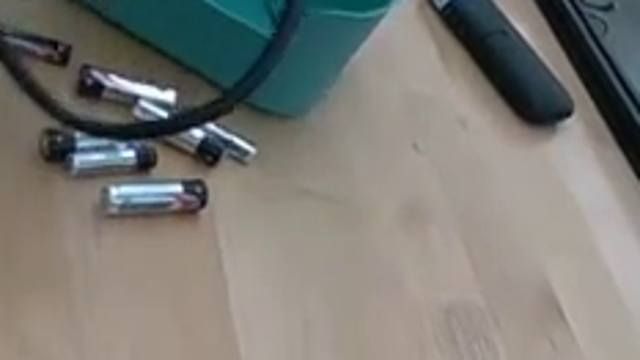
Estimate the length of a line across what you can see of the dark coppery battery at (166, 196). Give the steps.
Actual size ~ 5.0 cm
Edges: (102, 200), (206, 194)
Size in pixels = sqrt((206 - 102)**2 + (200 - 194)**2) = 104 px
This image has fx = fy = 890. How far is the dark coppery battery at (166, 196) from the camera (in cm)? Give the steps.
Depth = focal length * actual size / size in pixels = 890 * 5.0 / 104 = 42.8 cm
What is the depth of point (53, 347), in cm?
34.5
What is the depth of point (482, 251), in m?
0.469
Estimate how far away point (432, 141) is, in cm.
51.8
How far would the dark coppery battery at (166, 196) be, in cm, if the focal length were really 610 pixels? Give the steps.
Depth = focal length * actual size / size in pixels = 610 * 5.0 / 104 = 29.3 cm
